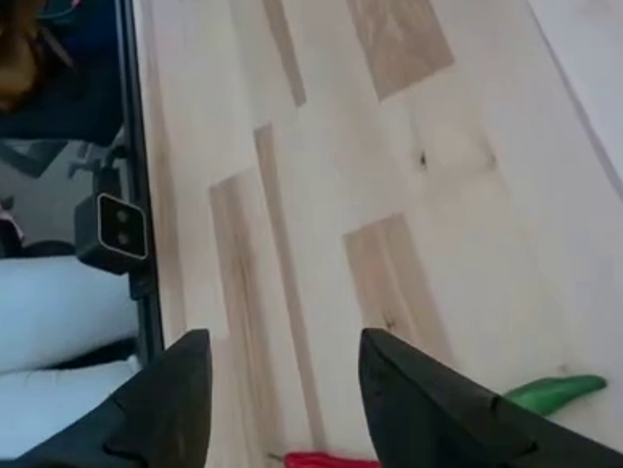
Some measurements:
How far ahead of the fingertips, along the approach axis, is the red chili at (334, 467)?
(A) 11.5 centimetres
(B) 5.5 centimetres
A

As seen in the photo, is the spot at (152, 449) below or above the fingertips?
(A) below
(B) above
A

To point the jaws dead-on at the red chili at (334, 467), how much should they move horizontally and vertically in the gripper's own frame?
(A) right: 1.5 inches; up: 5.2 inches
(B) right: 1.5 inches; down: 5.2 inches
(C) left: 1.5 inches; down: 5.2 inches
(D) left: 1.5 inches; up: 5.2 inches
B

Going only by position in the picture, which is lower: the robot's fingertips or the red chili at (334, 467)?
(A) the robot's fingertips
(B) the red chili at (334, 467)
B

